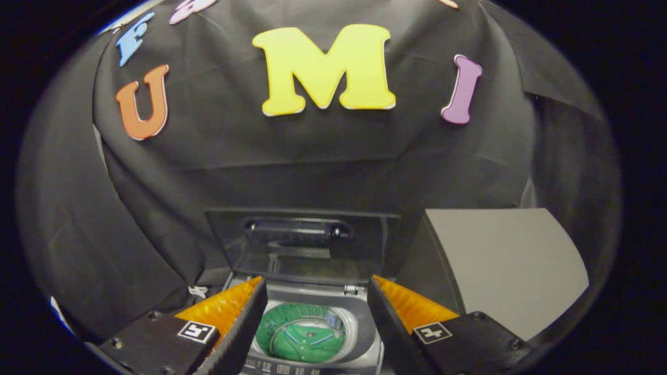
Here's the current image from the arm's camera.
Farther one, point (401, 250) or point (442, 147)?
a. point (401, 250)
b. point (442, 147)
a
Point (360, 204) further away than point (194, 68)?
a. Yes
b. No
a
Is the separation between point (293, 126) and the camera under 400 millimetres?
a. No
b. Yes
a
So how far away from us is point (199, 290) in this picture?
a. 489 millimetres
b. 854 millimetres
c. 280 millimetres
b
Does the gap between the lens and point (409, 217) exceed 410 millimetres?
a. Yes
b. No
a
